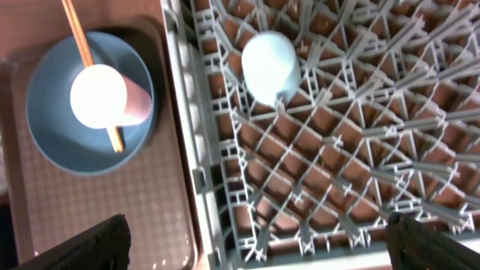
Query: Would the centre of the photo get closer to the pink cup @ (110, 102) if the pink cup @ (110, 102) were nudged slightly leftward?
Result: no
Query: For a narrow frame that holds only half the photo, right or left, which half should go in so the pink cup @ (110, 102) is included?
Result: left
